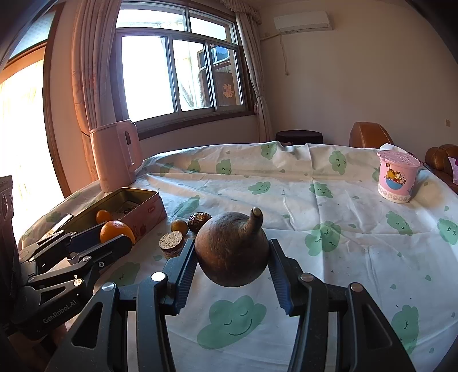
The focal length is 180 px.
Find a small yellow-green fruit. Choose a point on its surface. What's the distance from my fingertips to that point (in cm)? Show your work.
Where the fingertips would meet: at (232, 245), depth ≈ 12.9 cm
Small yellow-green fruit: at (179, 225), depth ≈ 24.0 cm
Forward = object depth - fingertip depth = 24.0 - 12.9 = 11.1 cm
Right of the fingertips ≈ -7.4 cm
Down from the fingertips ≈ 0.4 cm
Distance = sqrt(forward^2 + right^2 + down^2) = sqrt(11.1^2 + (-7.4)^2 + 0.4^2) = 13.3 cm
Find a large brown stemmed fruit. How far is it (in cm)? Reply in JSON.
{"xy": [232, 249], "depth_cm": 9.1}
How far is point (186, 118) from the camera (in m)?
1.505
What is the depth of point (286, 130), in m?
2.145
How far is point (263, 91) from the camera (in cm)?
204.6
